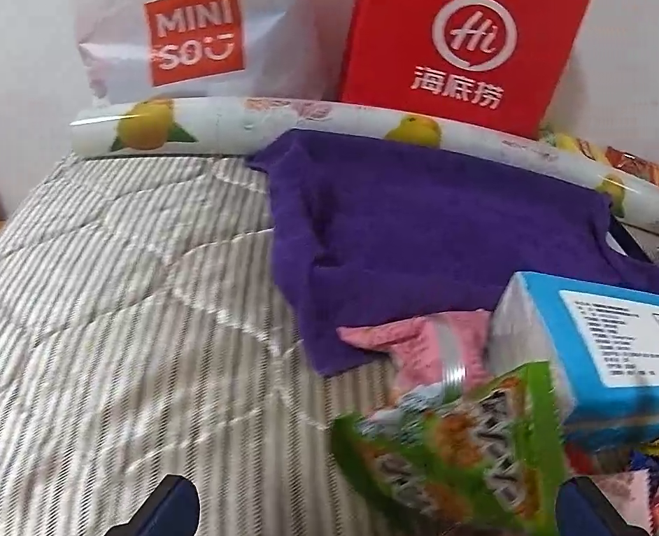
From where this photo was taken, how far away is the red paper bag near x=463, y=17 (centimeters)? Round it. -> Roughly 36 cm
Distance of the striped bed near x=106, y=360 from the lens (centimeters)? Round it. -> Roughly 21 cm
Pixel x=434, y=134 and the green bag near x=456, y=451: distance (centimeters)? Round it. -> Roughly 34 cm
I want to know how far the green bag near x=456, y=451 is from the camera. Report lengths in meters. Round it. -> Roughly 0.12 m
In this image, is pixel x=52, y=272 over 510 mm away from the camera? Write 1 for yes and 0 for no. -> 0
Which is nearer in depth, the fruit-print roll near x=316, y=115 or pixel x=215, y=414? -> Pixel x=215, y=414
